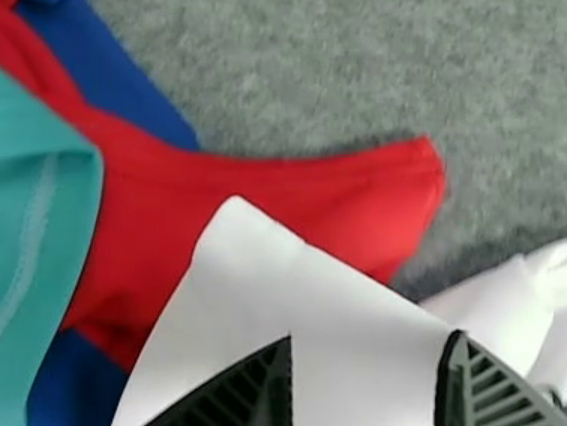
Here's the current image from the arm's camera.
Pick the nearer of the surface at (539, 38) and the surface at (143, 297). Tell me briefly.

The surface at (143, 297), I think.

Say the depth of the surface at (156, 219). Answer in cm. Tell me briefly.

Somewhere near 18.3 centimetres.

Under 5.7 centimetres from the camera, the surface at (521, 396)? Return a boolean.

false

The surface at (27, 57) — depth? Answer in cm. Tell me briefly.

The camera is 20.0 centimetres from the surface at (27, 57).

